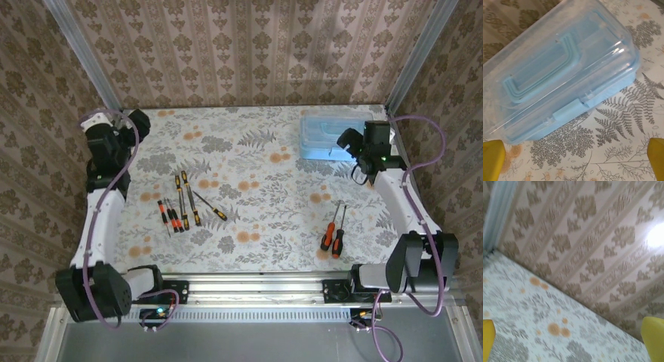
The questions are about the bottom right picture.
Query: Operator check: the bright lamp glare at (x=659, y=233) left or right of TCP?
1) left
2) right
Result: 2) right
